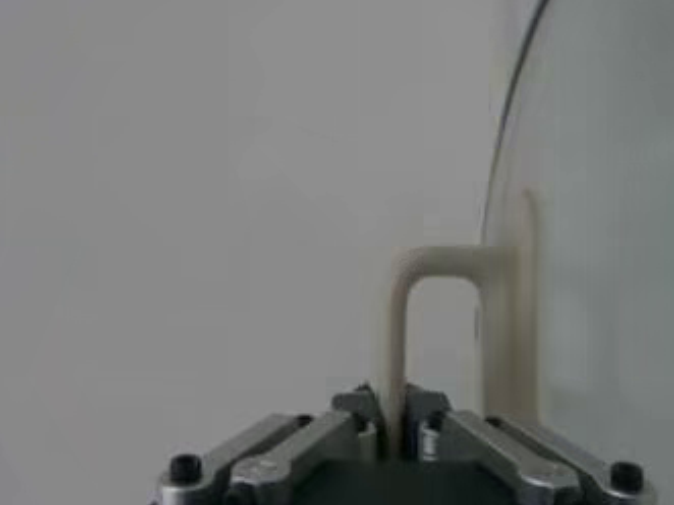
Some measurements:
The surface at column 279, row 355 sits 54.5cm from the camera.
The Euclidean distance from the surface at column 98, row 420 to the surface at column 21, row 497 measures 8.9cm.
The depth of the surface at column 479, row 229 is 53.6cm.
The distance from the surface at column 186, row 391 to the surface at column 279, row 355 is 8.1cm.
